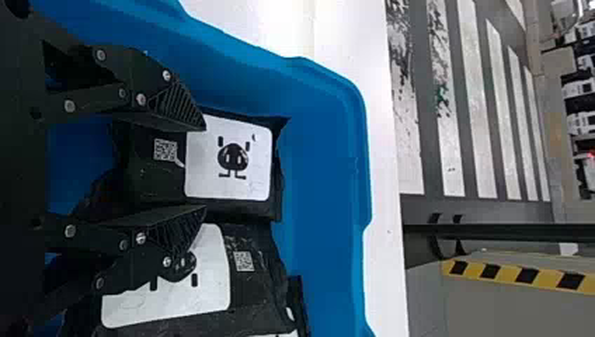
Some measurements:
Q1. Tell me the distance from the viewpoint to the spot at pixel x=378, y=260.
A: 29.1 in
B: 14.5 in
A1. B

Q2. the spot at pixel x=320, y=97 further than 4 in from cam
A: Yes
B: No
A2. A

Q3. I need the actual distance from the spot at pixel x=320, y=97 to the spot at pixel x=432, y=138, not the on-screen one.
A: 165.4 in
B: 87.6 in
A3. B

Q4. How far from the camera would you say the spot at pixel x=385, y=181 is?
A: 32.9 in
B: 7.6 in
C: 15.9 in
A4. C

